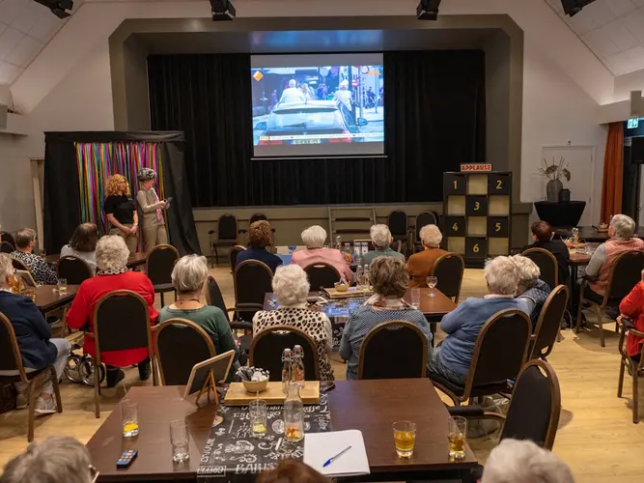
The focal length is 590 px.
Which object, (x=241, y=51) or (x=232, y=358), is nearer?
(x=232, y=358)

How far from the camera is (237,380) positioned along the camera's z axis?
322 centimetres

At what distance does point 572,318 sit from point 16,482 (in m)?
5.91

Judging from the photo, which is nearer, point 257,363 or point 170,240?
point 257,363

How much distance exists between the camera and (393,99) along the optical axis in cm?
1189

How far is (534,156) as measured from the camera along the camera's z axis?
1020 centimetres

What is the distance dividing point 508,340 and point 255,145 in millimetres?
8848

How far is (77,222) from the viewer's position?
29.9 feet

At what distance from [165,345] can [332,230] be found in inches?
309

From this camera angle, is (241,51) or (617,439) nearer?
(617,439)

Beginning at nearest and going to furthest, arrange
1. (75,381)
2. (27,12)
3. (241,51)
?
(75,381) → (27,12) → (241,51)

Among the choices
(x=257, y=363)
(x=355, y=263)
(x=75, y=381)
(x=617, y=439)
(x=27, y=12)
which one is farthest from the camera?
(x=27, y=12)

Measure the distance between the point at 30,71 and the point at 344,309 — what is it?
8427mm

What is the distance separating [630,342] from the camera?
4092 mm

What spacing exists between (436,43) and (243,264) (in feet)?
24.8

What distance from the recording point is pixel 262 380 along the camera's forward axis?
2.46 metres

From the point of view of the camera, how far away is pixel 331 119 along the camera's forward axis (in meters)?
11.3

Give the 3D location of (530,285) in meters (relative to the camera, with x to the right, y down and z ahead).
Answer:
(1.46, 0.31, 4.15)

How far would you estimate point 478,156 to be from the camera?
39.8ft

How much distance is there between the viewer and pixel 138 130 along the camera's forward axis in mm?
10219

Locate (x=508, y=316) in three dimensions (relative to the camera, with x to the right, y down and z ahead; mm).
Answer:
(1016, 408, 3224)

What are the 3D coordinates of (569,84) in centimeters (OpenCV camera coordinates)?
(422, -268, 1010)

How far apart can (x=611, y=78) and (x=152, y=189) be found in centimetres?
777
